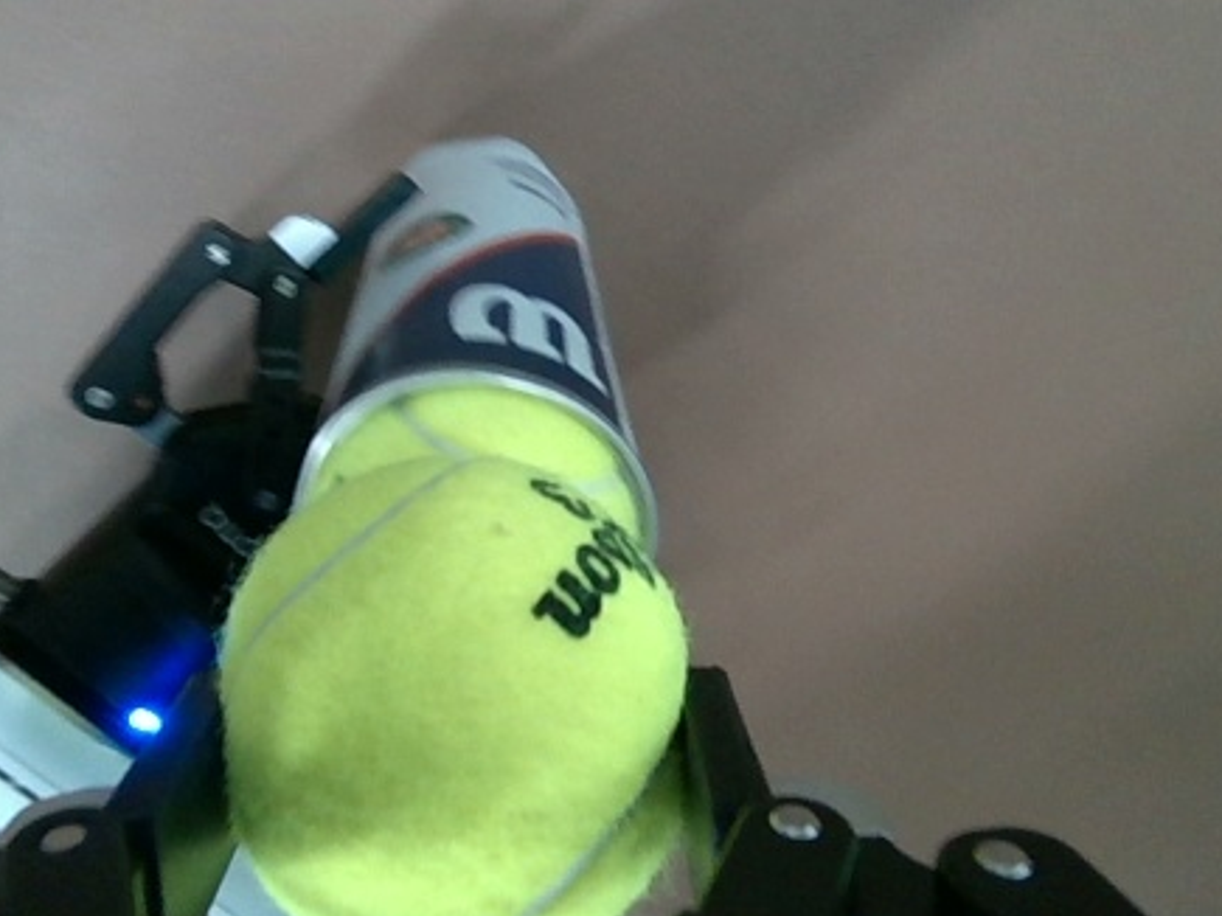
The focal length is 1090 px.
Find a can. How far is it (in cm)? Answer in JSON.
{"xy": [476, 296], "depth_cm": 23.1}
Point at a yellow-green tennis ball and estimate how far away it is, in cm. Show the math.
Pixel: (456, 647)
Edges: (226, 720), (675, 720)
Size in pixels = 675 - 226 = 449 px
True size ≈ 5.8 cm
Depth = focal length · true size / size in pixels = 1090 · 5.8 / 449 = 14.1 cm
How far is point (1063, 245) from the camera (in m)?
0.423
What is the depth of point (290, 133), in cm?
39.5
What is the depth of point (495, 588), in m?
0.138
